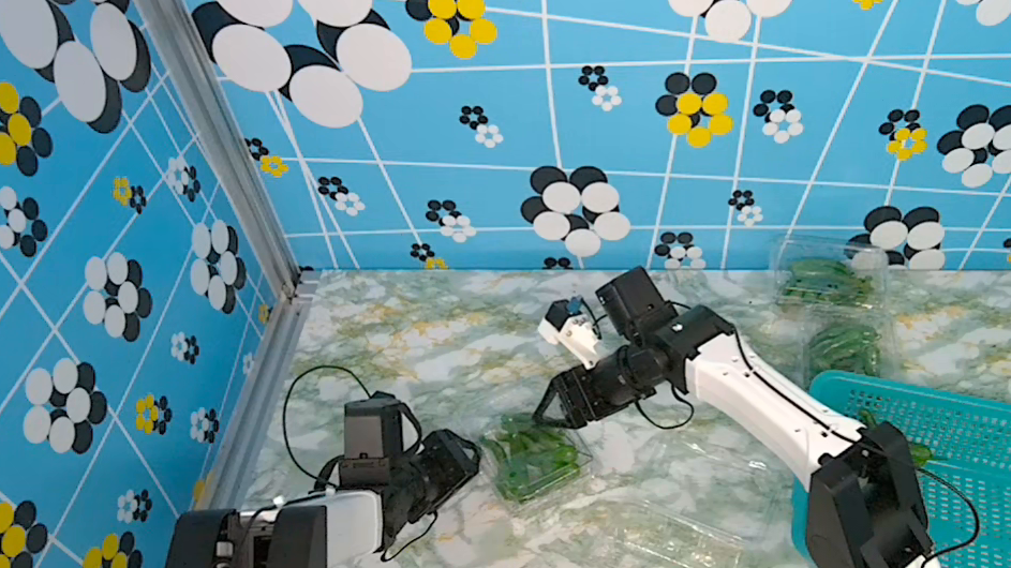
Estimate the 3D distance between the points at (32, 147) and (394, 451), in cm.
43.9
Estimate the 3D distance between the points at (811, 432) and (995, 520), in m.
0.438
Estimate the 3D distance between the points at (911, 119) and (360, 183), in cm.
77.2
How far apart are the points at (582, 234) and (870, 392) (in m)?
0.489
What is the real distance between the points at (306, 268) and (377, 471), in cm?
60.6
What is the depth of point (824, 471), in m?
0.646
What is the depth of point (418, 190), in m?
1.153
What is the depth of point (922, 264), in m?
1.252
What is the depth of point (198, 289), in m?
1.047
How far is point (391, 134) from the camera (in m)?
1.074
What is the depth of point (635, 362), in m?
0.870
